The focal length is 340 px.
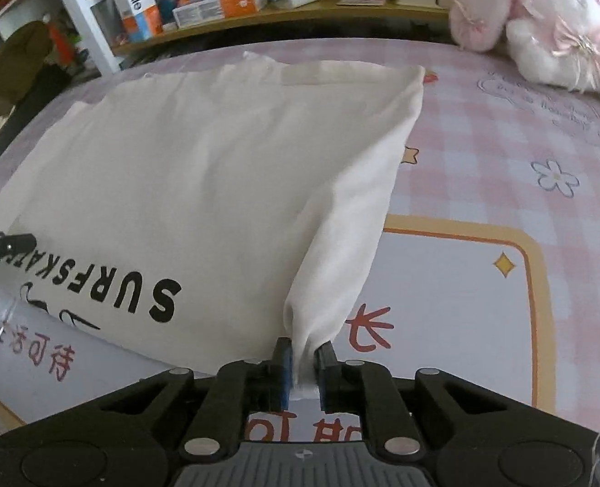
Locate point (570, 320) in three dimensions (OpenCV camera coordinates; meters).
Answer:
(0.155, 0.041, 0.146)

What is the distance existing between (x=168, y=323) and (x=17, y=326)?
17.2 cm

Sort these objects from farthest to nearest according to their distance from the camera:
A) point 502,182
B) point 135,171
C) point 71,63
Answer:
point 71,63, point 135,171, point 502,182

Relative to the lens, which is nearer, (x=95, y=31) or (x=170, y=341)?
(x=170, y=341)

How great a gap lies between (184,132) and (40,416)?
10.52 inches

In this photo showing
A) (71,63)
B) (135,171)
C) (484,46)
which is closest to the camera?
(135,171)

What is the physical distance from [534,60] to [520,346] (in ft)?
0.976

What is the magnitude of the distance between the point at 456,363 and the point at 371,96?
8.77 inches

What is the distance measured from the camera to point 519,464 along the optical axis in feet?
0.134

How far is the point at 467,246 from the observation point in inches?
7.39

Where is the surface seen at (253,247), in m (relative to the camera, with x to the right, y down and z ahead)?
(-0.027, 0.002, 0.200)

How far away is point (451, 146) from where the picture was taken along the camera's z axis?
0.788 feet

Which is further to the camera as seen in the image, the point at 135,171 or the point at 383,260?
the point at 135,171

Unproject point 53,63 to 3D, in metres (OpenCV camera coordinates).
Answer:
(-0.572, -0.435, 0.560)

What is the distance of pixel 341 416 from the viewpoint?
14.6cm

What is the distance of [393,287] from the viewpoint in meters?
0.181

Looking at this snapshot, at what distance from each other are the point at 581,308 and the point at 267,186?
0.715ft

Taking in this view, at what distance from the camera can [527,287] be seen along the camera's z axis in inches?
6.46

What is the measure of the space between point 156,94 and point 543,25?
44.6 centimetres

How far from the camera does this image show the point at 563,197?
7.68 inches

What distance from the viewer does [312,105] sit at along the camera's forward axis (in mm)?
279

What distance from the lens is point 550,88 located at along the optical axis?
0.910ft

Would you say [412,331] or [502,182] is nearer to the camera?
[412,331]
